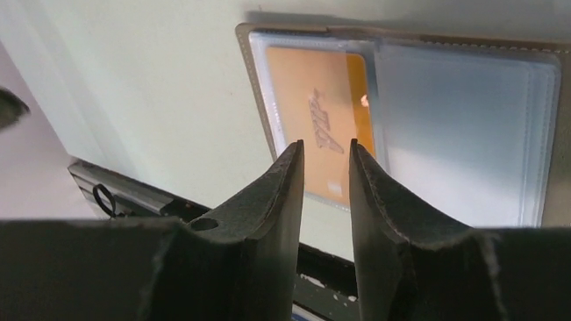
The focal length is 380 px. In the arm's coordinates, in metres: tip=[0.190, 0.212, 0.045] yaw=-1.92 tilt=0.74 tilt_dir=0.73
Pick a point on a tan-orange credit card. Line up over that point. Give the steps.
Tan-orange credit card: at (319, 77)
Spot straight below the gripper: (362, 124)
Offset right in the picture ~ -0.024 m
Offset up in the picture ~ 0.016 m
Picture right, in the arm's axes = (cos(yaw), sin(yaw)) = (cos(-1.92), sin(-1.92)) = (-0.342, -0.940)
Picture up, in the arm's axes = (-sin(yaw), cos(yaw)) = (0.940, -0.342)
Move = offset right * picture right + offset up * picture up = -0.024 * (-0.342, -0.940) + 0.016 * (0.940, -0.342) = (0.023, 0.017) m
Goal = tip + move = (0.190, 0.212) + (0.023, 0.017) = (0.213, 0.229) m
Length of the move = sqrt(0.023**2 + 0.017**2) = 0.029 m
Lined up to begin with (within 0.02 m)? 0.029 >= 0.02, so no
